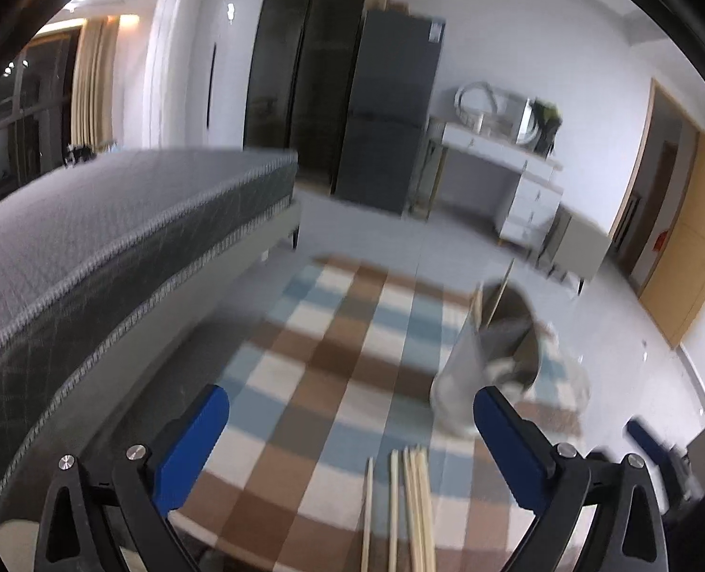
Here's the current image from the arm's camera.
The camera is separated from the spot at pixel (x=399, y=127) by 5.2 ft.
Between the spot at pixel (x=559, y=336) and the spot at pixel (x=308, y=128), the object deeper in the scene is the spot at pixel (x=308, y=128).
The camera sees the spot at pixel (x=215, y=108) at a depth of 6.1 ft.
By my estimate, the spot at pixel (x=348, y=492) is 0.8 ft from the camera.
Measured from the camera, the spot at pixel (x=329, y=169) is 6.4 ft away.
From where the picture was taken, the spot at pixel (x=552, y=272) is about 5.5 ft away.
